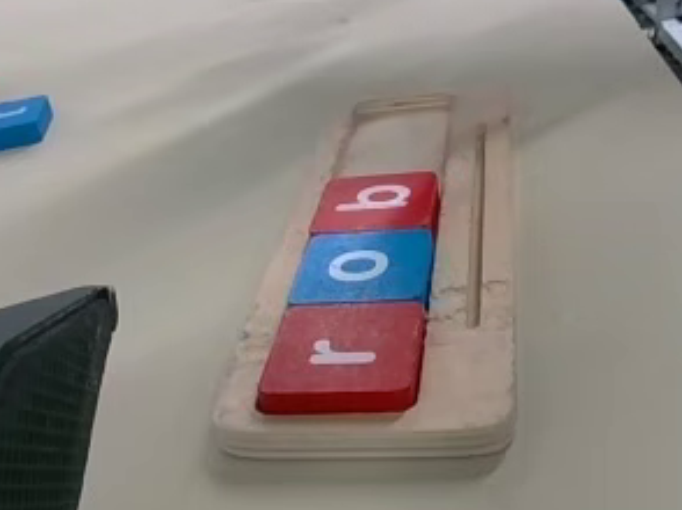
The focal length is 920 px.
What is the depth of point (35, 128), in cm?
34.2
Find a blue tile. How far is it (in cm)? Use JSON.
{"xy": [365, 267], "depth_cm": 21.0}
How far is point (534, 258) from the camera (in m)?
0.226
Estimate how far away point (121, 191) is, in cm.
29.9
